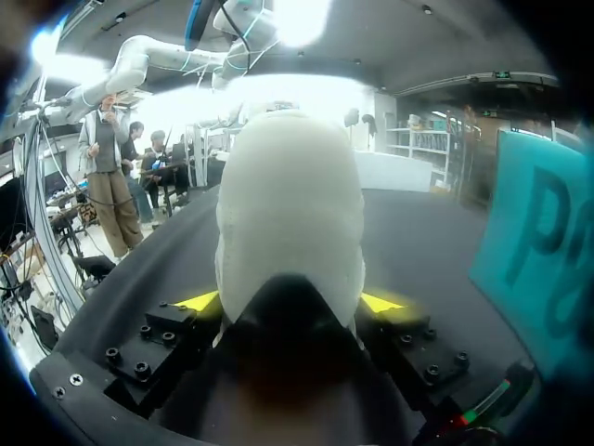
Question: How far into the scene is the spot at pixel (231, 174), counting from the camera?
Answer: approximately 71 millimeters

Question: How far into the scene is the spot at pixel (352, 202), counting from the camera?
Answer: approximately 75 millimeters

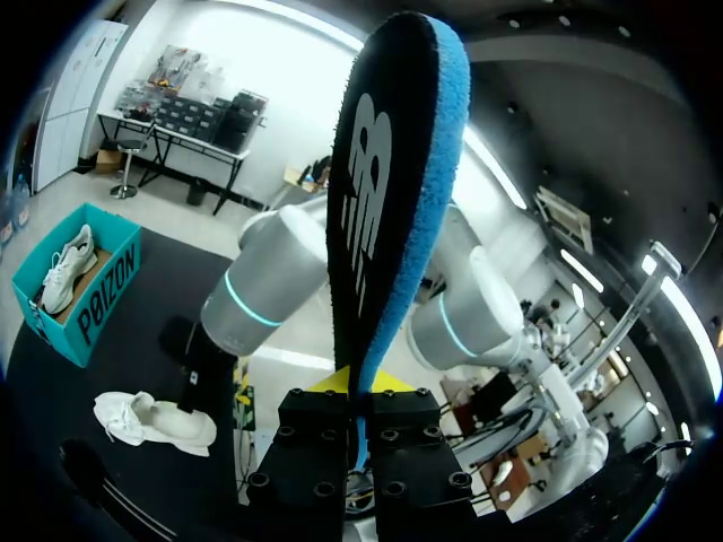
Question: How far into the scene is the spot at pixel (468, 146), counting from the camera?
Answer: approximately 3083 millimeters

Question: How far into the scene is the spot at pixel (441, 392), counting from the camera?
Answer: approximately 2225 millimeters

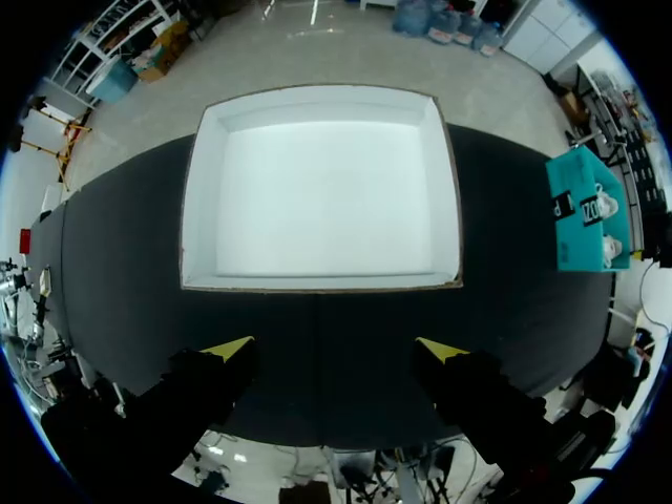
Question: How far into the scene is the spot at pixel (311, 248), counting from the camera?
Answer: approximately 351 millimeters

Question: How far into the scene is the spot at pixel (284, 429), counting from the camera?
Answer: approximately 352 millimeters

